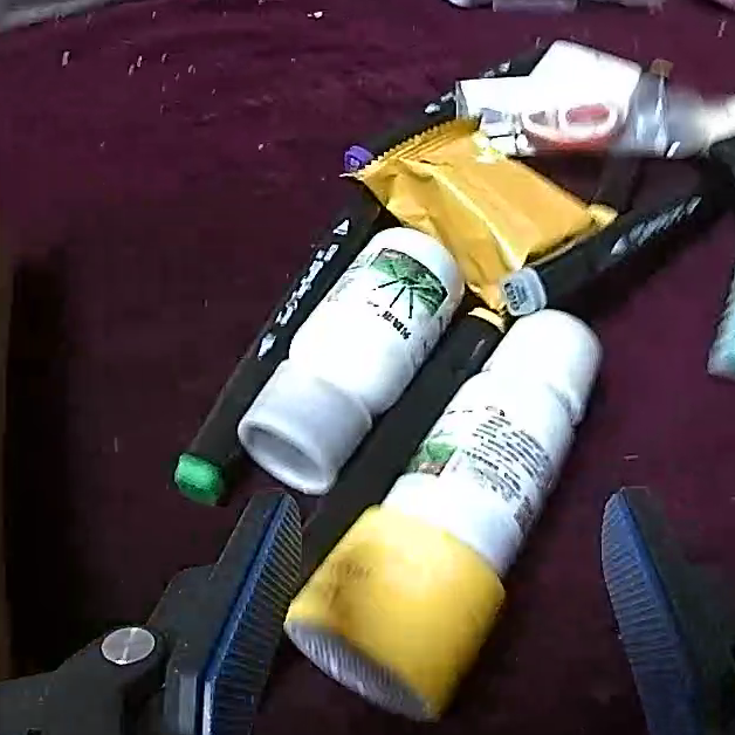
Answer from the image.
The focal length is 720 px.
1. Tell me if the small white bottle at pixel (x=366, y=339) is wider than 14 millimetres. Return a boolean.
true
